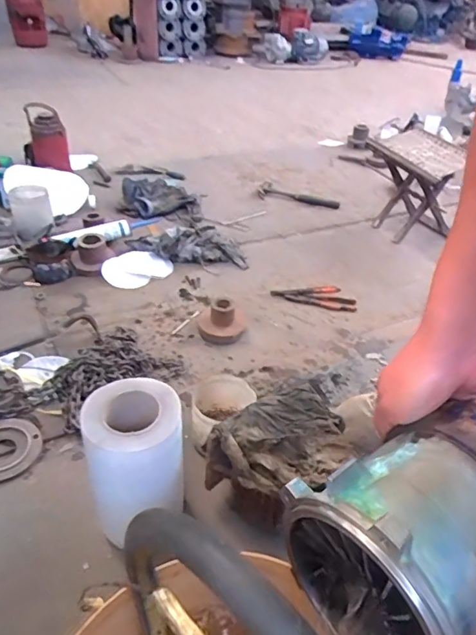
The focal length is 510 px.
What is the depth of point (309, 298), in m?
1.429
